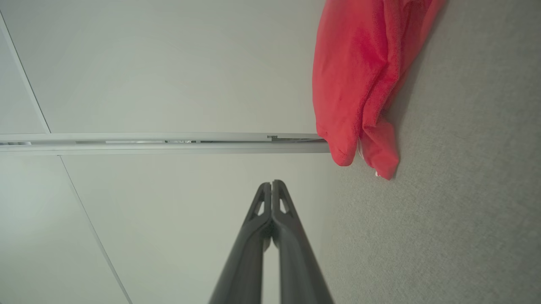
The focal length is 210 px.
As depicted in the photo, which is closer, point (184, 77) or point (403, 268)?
point (403, 268)

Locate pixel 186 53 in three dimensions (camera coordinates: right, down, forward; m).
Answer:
(-0.234, -0.281, 0.589)

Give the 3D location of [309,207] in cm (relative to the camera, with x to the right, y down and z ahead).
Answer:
(16.1, 22.0, 81.1)

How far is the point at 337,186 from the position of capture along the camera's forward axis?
0.381 meters

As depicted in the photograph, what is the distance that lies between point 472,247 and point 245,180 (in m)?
0.663

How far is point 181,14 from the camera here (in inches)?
21.48

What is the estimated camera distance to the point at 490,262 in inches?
4.75

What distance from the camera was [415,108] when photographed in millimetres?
191

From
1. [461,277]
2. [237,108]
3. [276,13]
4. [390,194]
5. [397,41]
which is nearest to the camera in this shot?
[461,277]

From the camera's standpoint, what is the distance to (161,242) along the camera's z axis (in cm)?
83.7

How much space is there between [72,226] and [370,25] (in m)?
1.026

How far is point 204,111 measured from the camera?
66.4cm

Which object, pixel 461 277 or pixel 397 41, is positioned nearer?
pixel 461 277

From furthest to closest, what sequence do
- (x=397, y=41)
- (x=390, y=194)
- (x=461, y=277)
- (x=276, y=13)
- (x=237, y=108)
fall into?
(x=237, y=108)
(x=276, y=13)
(x=390, y=194)
(x=397, y=41)
(x=461, y=277)

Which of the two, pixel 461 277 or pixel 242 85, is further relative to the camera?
pixel 242 85

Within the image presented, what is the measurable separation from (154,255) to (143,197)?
30.1cm

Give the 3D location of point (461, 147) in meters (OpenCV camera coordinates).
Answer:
(0.140, -0.003, 0.144)

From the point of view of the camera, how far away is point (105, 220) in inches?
29.58

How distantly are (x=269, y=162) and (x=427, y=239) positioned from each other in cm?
57.6

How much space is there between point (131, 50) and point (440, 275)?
2.531ft

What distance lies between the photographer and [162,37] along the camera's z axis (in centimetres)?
56.8

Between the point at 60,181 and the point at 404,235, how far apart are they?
0.916 m

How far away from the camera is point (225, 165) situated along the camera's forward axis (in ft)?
2.373
